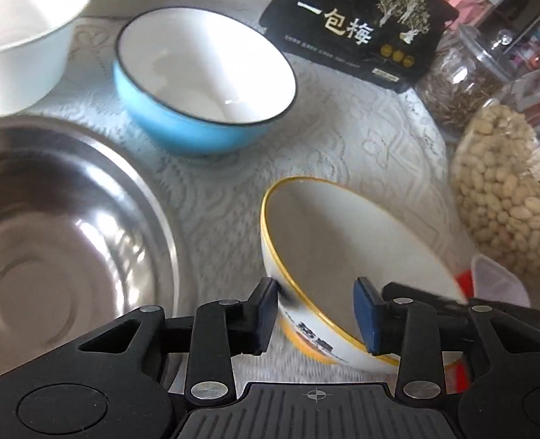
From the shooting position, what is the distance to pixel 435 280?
209 millimetres

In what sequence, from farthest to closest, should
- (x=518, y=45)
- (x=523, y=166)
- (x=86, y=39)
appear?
1. (x=518, y=45)
2. (x=523, y=166)
3. (x=86, y=39)

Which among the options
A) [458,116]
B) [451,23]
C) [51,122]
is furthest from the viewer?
[458,116]

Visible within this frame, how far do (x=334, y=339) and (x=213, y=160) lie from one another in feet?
0.633

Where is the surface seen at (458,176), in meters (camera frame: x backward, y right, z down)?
(-0.396, 0.229, -0.051)

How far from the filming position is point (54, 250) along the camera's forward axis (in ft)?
0.613

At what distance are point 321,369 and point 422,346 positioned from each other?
172 mm

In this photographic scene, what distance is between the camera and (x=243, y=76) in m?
0.290

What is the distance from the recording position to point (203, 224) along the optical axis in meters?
0.254

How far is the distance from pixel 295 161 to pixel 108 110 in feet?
0.564

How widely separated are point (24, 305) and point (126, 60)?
0.560 feet

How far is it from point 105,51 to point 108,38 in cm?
2.3

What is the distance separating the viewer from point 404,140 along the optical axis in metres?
0.420

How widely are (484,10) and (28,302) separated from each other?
243.5 cm

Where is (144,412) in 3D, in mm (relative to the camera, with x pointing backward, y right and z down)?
(-55, -23, 35)

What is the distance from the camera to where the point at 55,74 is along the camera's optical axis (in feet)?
0.748

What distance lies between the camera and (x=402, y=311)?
0.322 feet

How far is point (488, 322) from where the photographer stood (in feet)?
0.256

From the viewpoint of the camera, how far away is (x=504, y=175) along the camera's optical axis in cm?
32.1

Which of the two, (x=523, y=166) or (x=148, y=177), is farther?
(x=523, y=166)

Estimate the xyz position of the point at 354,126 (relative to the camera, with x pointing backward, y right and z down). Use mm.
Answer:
(-391, 94, -106)

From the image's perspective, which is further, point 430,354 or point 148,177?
point 148,177

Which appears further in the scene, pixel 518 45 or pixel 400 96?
pixel 518 45
